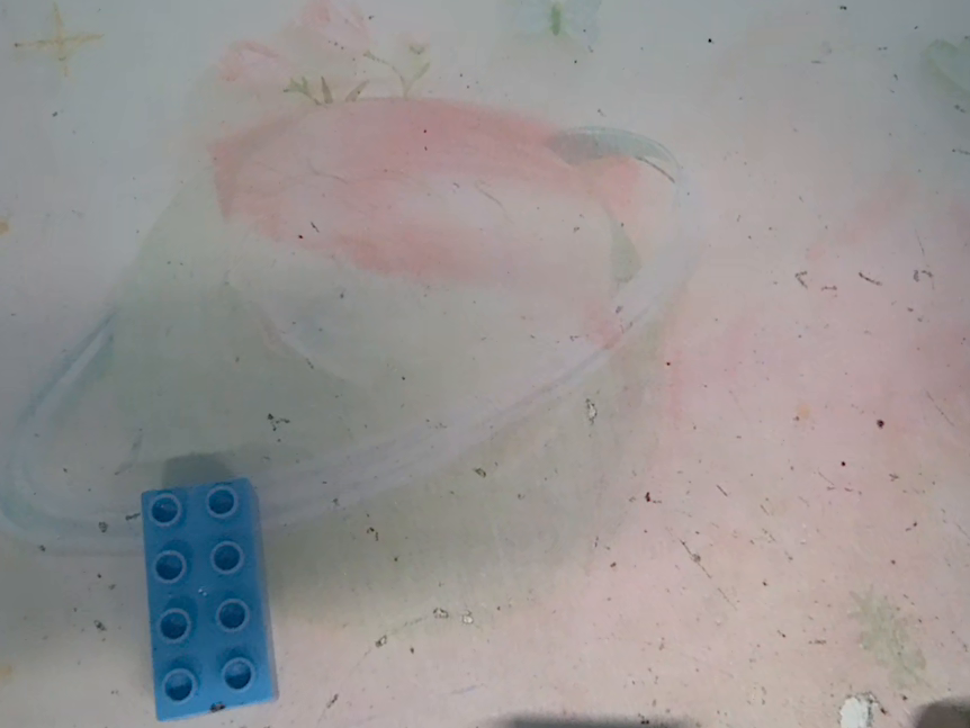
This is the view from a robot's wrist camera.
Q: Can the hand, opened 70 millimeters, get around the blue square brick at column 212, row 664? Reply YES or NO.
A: YES
